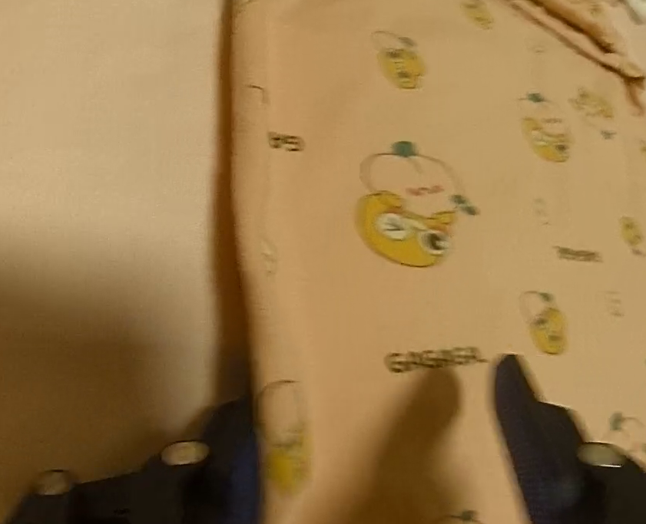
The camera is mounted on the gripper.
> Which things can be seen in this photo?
A piece of fabric with a cartoon print, a plain surface beneath it and the fingers of a gripper are in view.
> Find the distance between pixel [74, 344] and the printed garment seen at [440, 149]. (Unit: meters)
Roughly 0.14 metres.
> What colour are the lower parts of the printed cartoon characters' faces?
They are yellow.
> If I'm looking through this camera, how far away is pixel [149, 111] (meters)?
Roughly 0.12 metres.
> Report the depth value at pixel [260, 138]. (Unit: meters)
Roughly 0.13 metres.
> How far from the camera would you say the printed garment seen at [440, 149] is (meters)?
Roughly 0.17 metres.
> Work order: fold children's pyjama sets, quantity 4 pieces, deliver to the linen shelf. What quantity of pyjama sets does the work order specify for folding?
4 pieces
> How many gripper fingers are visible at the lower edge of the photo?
Two gripper fingers are visible.
